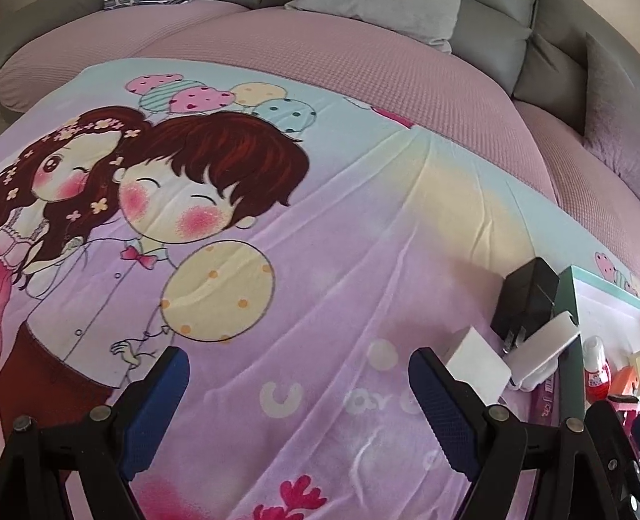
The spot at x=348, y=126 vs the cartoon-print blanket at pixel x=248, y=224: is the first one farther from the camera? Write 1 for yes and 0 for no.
1
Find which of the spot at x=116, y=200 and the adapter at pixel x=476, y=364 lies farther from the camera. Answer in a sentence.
In this photo, of the spot at x=116, y=200 and the adapter at pixel x=476, y=364, the more distant one is the spot at x=116, y=200.
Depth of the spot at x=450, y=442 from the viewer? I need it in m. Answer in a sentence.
The spot at x=450, y=442 appears at a camera distance of 0.075 m.
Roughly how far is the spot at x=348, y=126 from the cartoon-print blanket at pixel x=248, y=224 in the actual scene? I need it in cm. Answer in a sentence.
The segment joining the spot at x=348, y=126 and the cartoon-print blanket at pixel x=248, y=224 has a length of 15.0 cm.
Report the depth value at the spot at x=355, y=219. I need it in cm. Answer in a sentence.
The z-distance from the camera to the spot at x=355, y=219 is 20.5 cm.
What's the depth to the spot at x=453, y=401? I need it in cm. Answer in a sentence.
Relative to the camera, the spot at x=453, y=401 sits at a depth of 7.8 cm.
